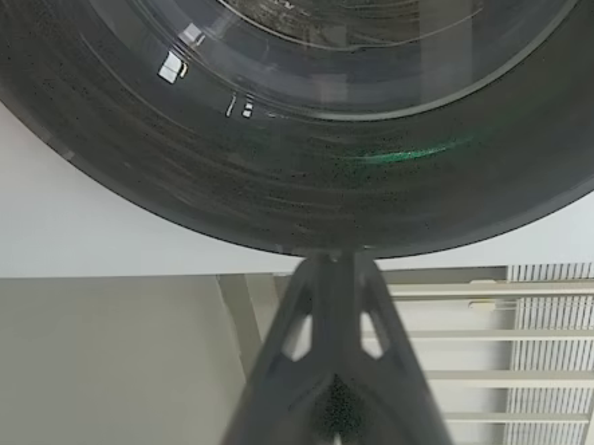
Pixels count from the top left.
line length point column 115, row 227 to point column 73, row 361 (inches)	21.3
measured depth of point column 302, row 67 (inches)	16.9
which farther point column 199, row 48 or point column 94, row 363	point column 94, row 363
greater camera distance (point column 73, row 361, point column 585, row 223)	point column 73, row 361
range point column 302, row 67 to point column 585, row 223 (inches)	9.3
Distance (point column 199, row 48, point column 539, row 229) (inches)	10.9
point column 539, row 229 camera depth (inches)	18.8
